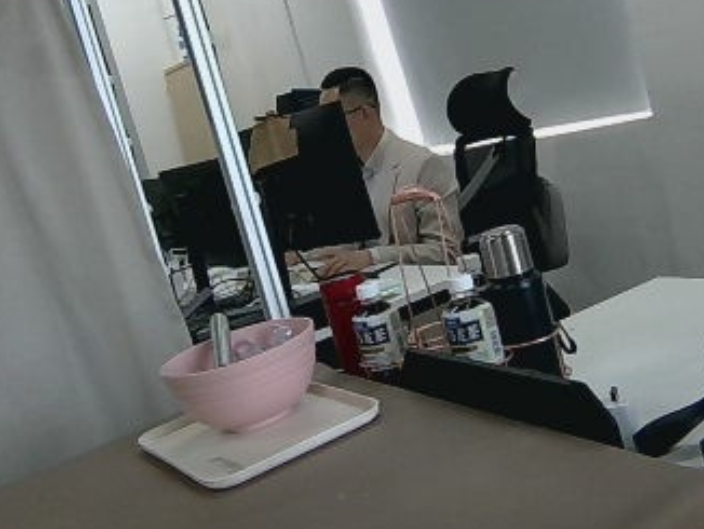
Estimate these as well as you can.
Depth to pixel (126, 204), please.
Pixel (126, 204) sits about 197 cm away.
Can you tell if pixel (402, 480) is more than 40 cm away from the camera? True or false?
True
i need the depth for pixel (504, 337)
122 cm.
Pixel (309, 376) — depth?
Looks like 125 cm.
